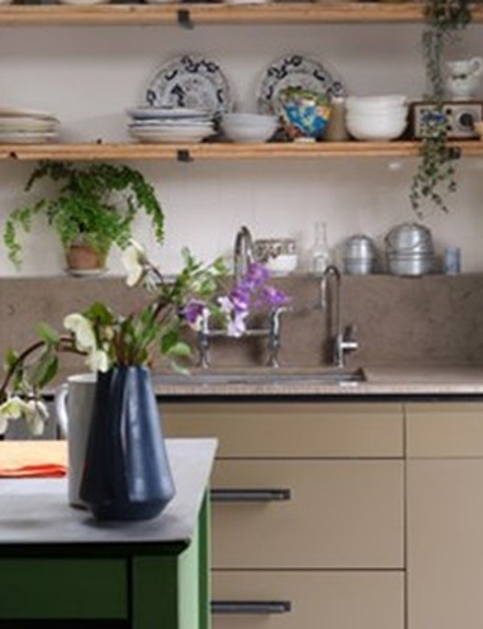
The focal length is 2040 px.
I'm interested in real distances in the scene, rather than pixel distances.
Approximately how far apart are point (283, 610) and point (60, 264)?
1.35 m

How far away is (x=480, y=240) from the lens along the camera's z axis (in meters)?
6.32

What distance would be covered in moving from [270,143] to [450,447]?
109cm

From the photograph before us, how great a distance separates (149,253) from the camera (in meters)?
6.29

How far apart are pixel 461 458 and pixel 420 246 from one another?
33.6 inches

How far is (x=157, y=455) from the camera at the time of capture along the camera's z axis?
3337 millimetres

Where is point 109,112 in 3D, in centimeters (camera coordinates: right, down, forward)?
(-41, -63, 629)

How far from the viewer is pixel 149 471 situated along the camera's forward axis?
10.9 ft

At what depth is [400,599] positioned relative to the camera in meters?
5.66

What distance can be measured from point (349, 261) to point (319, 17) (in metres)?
0.78

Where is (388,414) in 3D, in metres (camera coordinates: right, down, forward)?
(0.40, 0.27, 5.63)

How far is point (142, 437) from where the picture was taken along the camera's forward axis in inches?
131

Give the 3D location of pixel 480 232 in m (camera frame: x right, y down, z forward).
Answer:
(0.74, -0.25, 6.32)

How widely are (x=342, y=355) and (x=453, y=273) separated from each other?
0.43 m

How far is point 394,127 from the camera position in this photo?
6025 mm

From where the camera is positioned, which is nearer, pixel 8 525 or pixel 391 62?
pixel 8 525

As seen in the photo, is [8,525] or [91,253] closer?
[8,525]

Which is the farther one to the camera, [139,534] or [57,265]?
[57,265]

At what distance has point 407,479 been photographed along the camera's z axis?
18.5 ft

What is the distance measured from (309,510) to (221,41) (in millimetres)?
1531

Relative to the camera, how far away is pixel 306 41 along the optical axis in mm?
6267
